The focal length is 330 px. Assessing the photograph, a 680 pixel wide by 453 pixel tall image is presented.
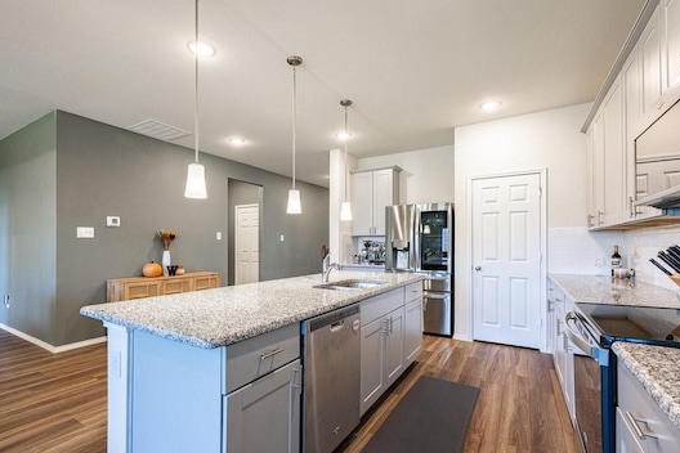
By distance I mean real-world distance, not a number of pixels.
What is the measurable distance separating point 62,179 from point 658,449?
4798mm

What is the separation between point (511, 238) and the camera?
3792 millimetres

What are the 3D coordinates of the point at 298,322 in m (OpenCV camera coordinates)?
(-0.20, 0.45, 1.51)

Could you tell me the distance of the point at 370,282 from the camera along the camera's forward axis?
8.99 ft

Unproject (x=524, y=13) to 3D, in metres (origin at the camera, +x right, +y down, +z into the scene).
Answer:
(1.15, -1.33, 2.13)

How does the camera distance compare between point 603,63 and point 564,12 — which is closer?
point 564,12

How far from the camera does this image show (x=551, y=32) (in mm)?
2327

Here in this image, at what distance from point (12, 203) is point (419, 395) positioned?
17.7ft

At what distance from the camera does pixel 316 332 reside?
5.24 feet

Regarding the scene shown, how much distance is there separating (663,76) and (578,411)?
1.72 meters

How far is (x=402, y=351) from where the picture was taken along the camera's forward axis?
9.04 feet

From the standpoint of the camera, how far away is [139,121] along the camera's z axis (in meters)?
3.81

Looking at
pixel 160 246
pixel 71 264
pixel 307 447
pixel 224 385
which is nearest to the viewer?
pixel 224 385

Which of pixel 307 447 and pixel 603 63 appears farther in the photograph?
pixel 603 63

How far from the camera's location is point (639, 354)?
106 centimetres

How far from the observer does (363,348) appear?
2.10 metres

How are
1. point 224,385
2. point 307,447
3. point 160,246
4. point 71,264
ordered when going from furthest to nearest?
point 160,246 → point 71,264 → point 307,447 → point 224,385

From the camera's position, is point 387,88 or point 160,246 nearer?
point 387,88

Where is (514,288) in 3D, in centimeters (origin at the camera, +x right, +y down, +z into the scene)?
(196, 71, 375)

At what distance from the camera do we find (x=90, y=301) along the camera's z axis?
3674mm

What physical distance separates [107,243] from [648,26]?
5.09 meters

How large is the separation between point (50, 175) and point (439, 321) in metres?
4.84

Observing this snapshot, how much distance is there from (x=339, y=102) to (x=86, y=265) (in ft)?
11.2
